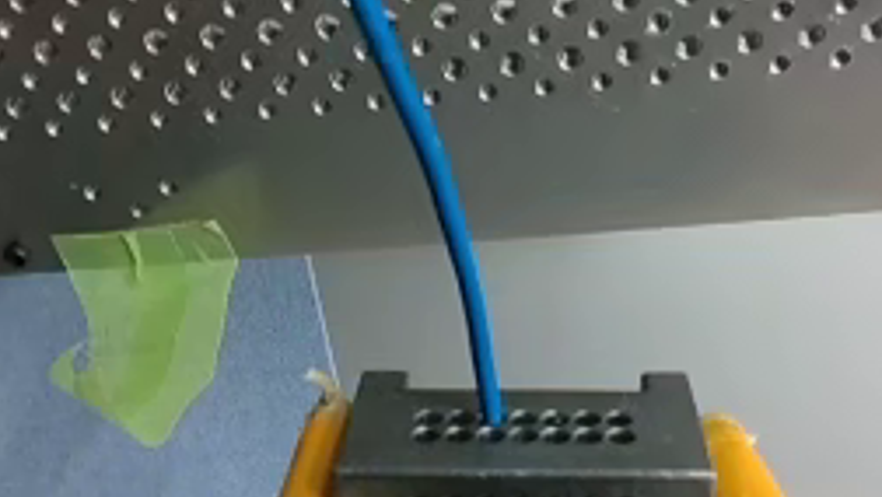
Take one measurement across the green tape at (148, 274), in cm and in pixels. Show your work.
Physical size ≈ 8.6 cm
Opposite edges: (140, 439), (145, 229)
Size in the image = √((145 − 140)² + (439 − 229)²) = 210 px
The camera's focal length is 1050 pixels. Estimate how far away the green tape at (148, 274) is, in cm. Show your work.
Depth = focal length × physical size ÷ size in the image = 1050 × 8.6 ÷ 210 = 43.0 cm
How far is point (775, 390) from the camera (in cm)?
53.1
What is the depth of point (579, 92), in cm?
37.2
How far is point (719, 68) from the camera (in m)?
0.367
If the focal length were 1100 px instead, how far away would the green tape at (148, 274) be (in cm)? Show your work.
Depth = focal length × physical size ÷ size in the image = 1100 × 8.6 ÷ 210 = 45.0 cm
